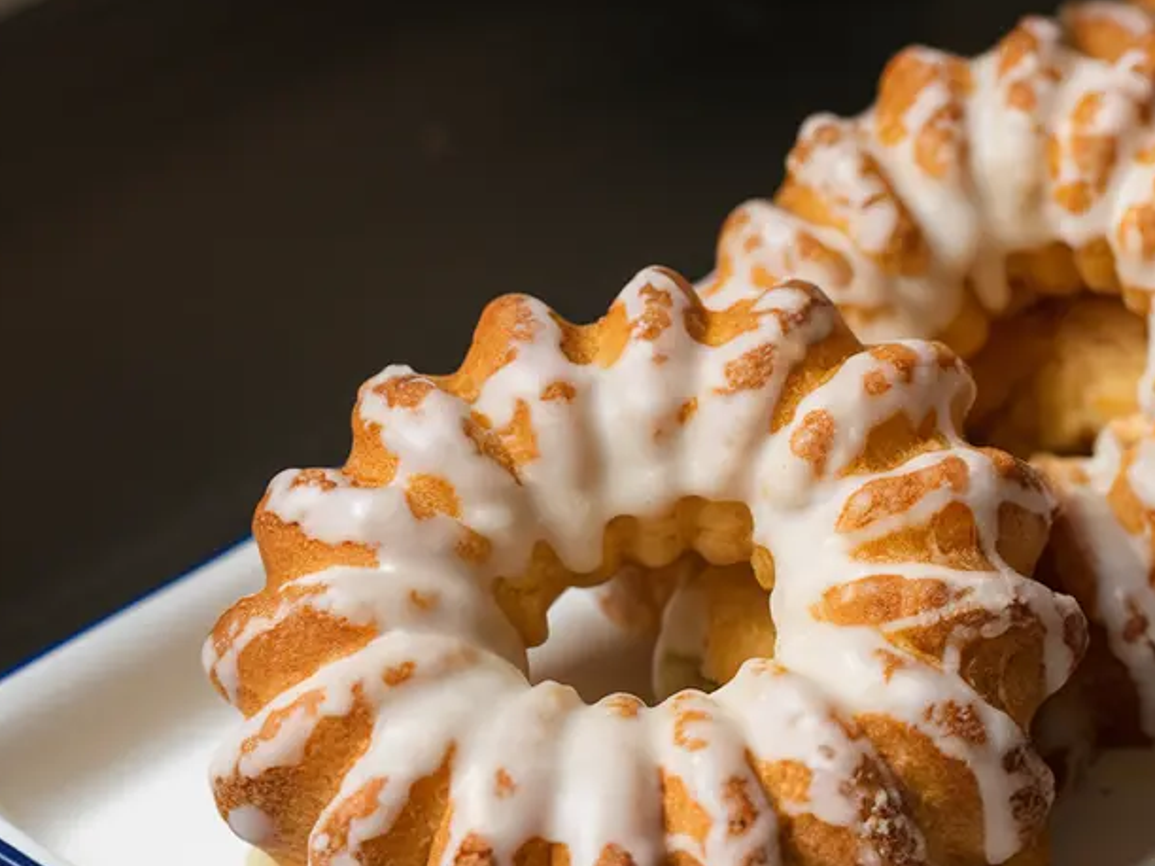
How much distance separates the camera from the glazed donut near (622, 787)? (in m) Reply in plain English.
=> I'd say 0.44 m.
